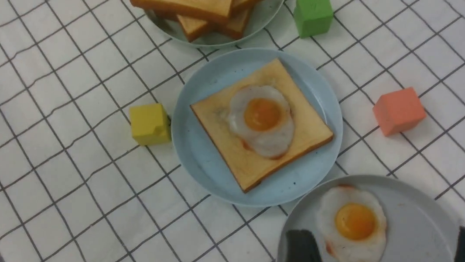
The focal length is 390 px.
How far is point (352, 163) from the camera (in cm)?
43.6
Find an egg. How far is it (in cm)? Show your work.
Pixel: (260, 119)
Edges: (236, 92), (289, 144)
Span in the image = √((289 - 236)² + (144 - 92)²) = 74 px
Actual span ≈ 8.5 cm
Depth = focal length × actual span / span in the image = 390 × 8.5 / 74 = 44.8 cm
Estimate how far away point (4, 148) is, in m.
0.47
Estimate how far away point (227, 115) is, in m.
0.44
